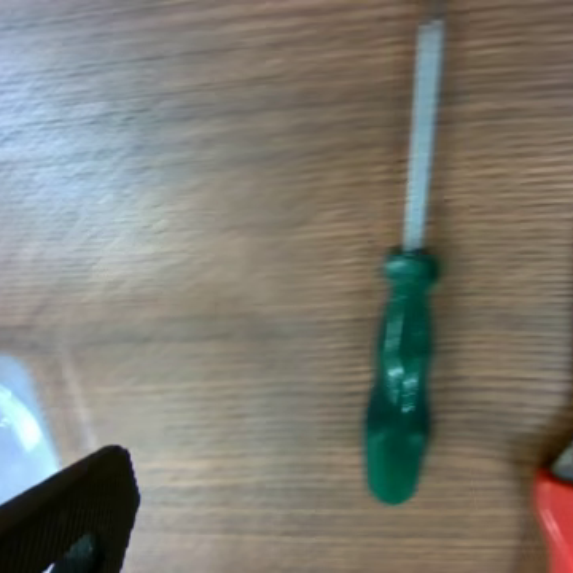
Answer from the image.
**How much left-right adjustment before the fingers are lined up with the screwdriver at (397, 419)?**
0.9 cm to the right

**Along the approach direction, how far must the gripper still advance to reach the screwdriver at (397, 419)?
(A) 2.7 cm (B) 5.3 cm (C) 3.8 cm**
(C)

